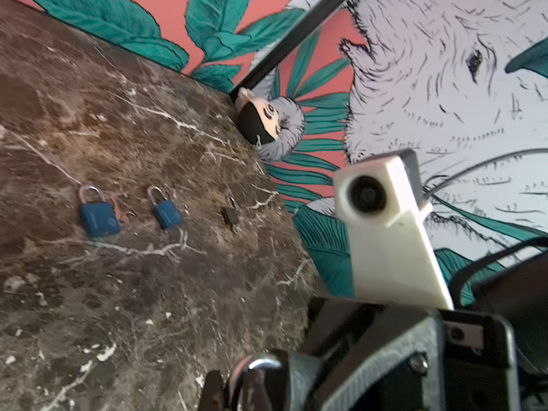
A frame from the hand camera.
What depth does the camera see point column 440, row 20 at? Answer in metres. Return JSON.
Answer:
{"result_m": 0.712}
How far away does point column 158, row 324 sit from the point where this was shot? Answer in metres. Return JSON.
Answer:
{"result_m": 0.347}
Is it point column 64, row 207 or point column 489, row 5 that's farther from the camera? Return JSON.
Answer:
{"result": "point column 489, row 5"}
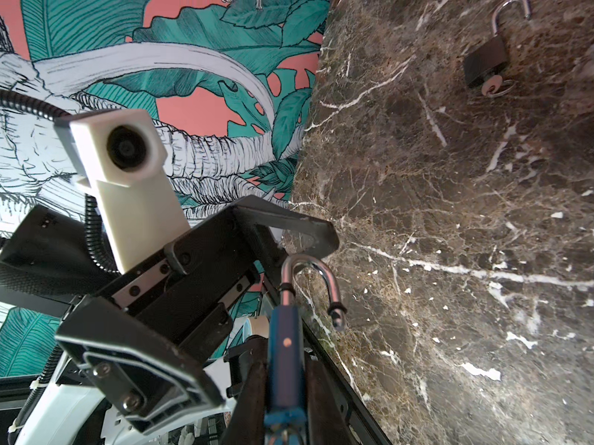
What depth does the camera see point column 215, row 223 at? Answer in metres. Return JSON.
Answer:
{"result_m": 0.169}
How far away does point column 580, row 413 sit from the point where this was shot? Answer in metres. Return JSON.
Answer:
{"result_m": 0.175}
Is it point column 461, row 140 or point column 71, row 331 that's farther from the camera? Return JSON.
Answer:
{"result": "point column 461, row 140"}
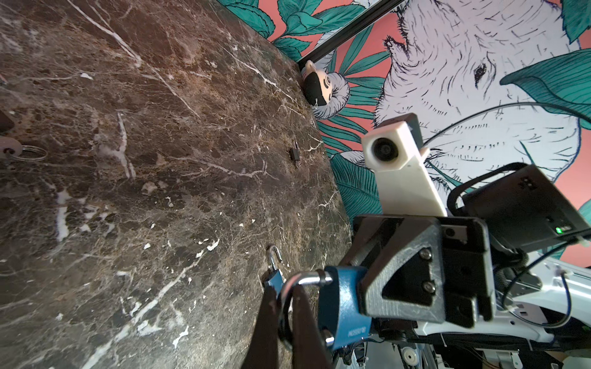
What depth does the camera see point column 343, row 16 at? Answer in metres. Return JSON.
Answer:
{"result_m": 0.691}
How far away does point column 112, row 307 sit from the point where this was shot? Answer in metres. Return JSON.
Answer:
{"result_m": 0.180}
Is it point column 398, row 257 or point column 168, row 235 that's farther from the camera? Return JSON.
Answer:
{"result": "point column 168, row 235"}
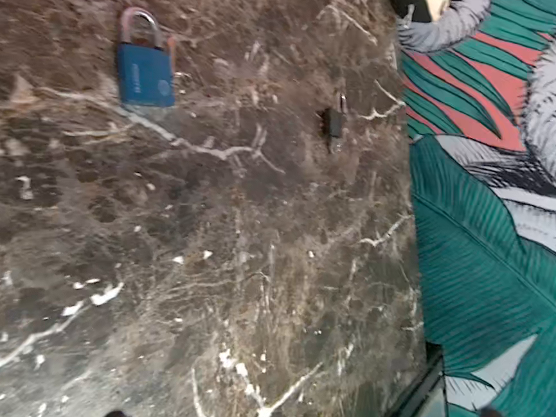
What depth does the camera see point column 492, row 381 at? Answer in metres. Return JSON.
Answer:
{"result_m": 0.738}
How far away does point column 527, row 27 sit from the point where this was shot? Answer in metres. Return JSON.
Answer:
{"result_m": 0.652}
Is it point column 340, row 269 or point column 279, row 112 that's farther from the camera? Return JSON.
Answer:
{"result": "point column 340, row 269"}
